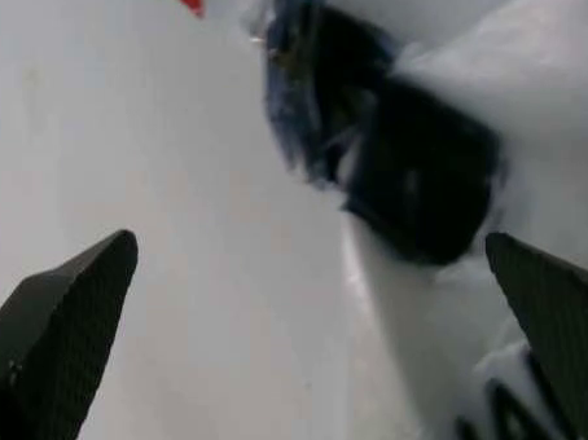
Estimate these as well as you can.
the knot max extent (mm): 117
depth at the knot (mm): 143
